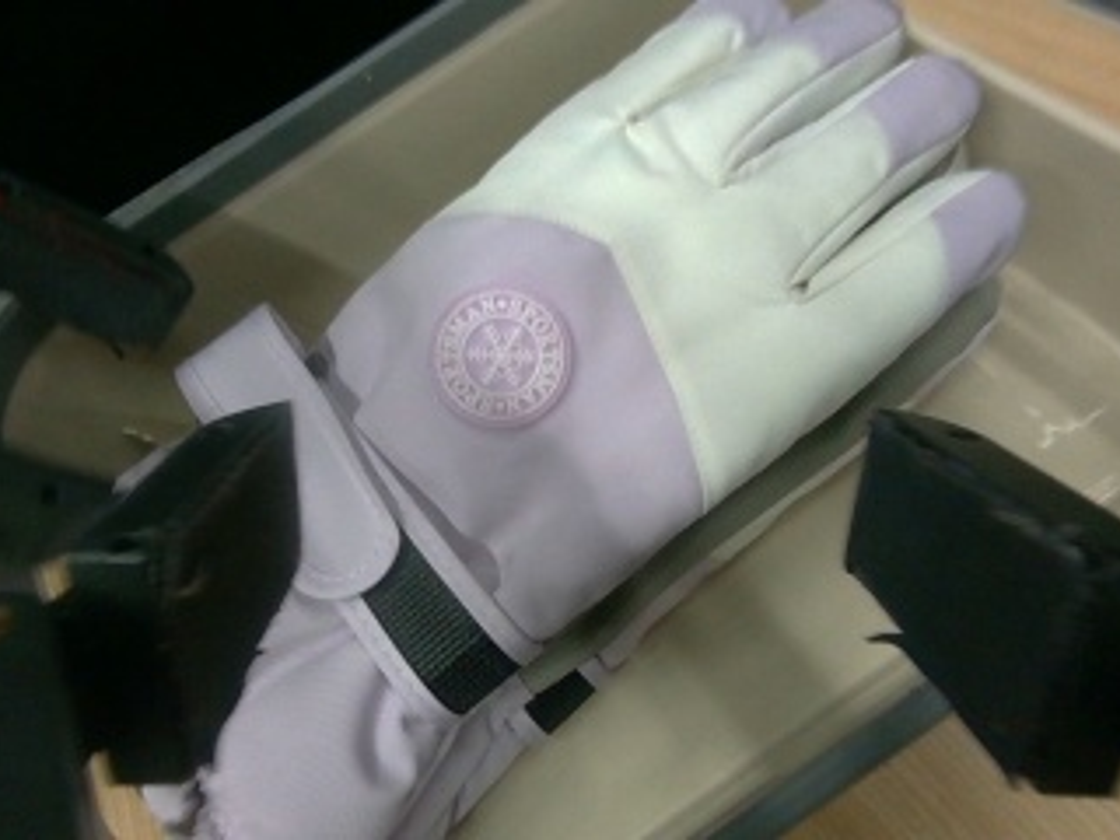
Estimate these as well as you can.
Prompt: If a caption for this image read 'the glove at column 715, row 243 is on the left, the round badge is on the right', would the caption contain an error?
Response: yes

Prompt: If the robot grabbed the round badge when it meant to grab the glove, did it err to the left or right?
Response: left

